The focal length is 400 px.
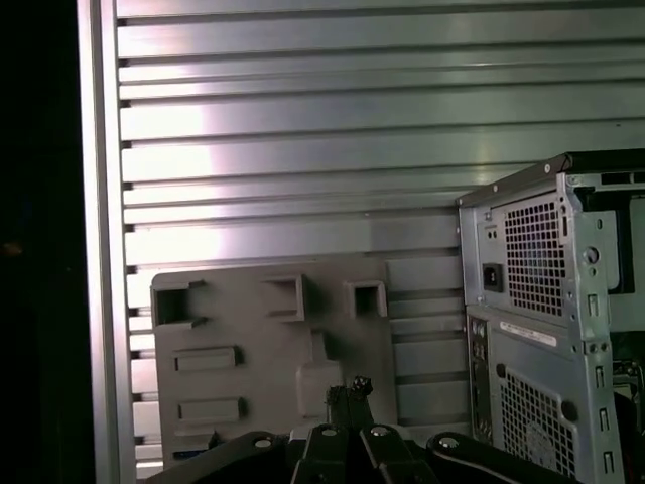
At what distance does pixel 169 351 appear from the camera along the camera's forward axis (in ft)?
1.20

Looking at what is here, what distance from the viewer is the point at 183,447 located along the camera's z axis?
0.34 m

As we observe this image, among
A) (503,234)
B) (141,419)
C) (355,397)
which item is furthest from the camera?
(141,419)

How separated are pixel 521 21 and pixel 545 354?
12.88 inches

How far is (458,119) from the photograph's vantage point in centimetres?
38.5

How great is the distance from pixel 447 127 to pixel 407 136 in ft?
0.13

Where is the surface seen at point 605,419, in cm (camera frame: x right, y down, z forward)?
(15.0, 9.1, 20.8)

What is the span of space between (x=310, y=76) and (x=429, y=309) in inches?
9.83

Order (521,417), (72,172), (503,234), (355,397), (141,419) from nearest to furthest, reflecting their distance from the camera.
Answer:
1. (355,397)
2. (521,417)
3. (503,234)
4. (141,419)
5. (72,172)

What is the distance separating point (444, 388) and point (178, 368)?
24.7 centimetres

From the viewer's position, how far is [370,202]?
38.0cm

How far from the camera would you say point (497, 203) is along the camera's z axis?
1.062 ft

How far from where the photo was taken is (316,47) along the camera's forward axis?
0.38 metres

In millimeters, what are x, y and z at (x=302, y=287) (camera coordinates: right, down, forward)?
(-15, 34, 338)

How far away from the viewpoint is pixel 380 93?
0.38 metres

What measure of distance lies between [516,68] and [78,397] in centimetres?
131.6

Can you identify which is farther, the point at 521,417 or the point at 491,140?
the point at 491,140

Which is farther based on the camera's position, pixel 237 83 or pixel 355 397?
pixel 237 83

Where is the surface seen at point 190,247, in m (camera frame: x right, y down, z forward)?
(-0.122, 0.000, 0.375)

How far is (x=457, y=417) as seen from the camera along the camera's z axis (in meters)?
0.38

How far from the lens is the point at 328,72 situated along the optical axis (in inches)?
15.06

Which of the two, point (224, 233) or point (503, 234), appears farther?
point (224, 233)

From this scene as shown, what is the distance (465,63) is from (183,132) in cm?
28.0
